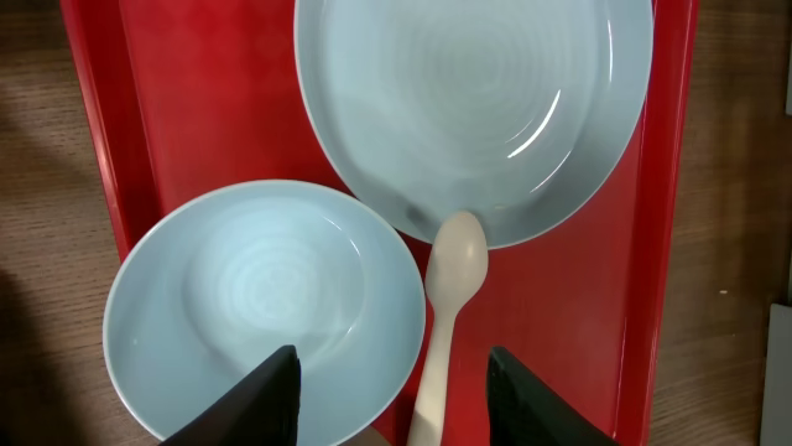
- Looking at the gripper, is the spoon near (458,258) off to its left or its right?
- Right
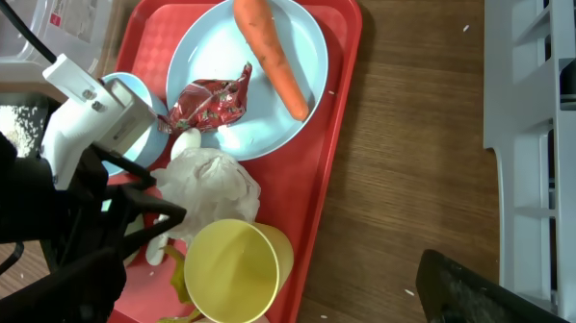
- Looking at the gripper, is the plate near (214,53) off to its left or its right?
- Left
